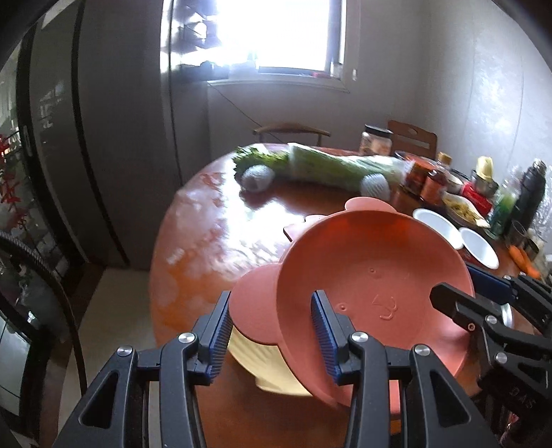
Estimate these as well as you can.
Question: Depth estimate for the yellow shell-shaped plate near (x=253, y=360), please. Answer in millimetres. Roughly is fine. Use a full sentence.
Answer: The depth of the yellow shell-shaped plate near (x=253, y=360) is 173 millimetres.

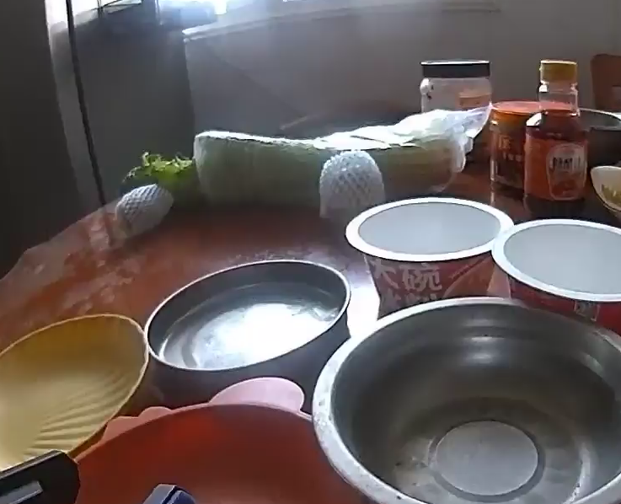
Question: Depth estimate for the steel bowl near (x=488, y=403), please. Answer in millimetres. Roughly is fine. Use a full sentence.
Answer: The depth of the steel bowl near (x=488, y=403) is 239 millimetres.

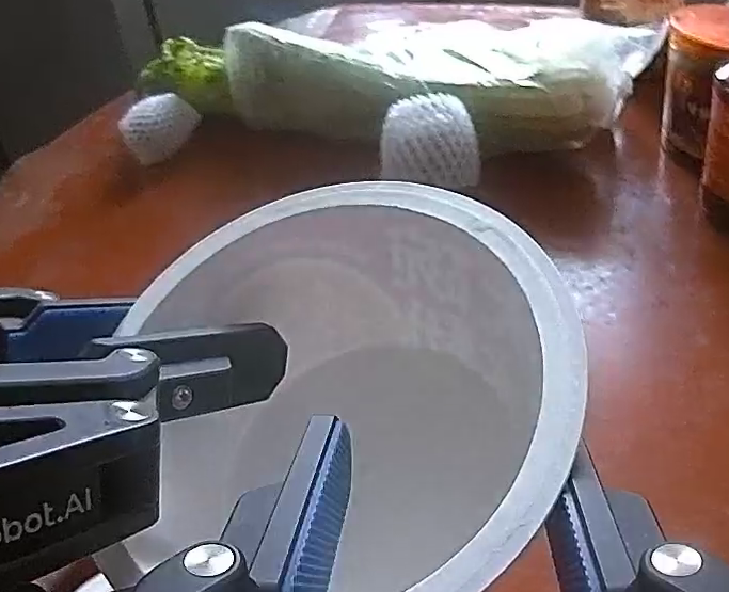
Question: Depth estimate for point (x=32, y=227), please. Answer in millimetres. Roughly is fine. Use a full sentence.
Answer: The depth of point (x=32, y=227) is 477 millimetres.

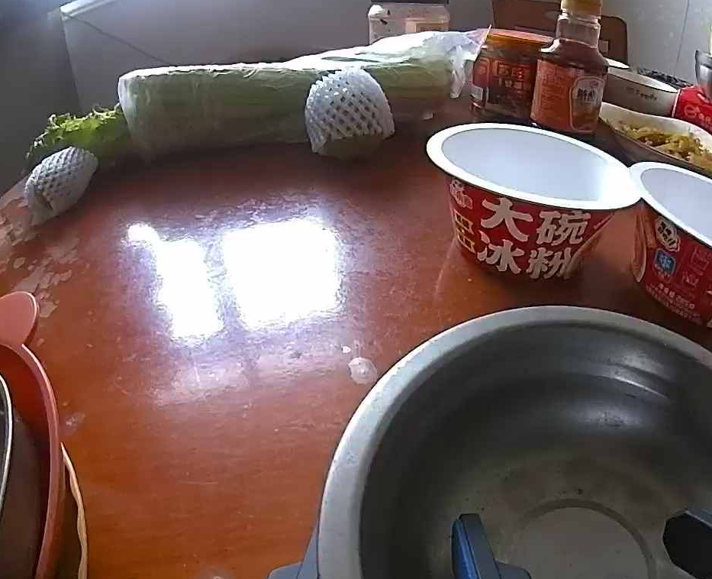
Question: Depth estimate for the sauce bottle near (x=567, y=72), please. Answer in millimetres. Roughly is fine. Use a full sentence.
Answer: The depth of the sauce bottle near (x=567, y=72) is 333 millimetres.

